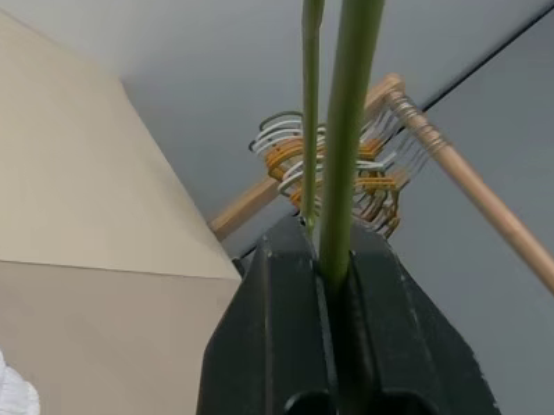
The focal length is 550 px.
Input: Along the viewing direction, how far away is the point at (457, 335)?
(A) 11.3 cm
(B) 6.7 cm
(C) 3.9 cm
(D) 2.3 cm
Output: B
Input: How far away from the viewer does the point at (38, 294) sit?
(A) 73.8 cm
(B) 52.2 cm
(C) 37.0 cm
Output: C
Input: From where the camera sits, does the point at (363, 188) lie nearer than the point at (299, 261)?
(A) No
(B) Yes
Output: A
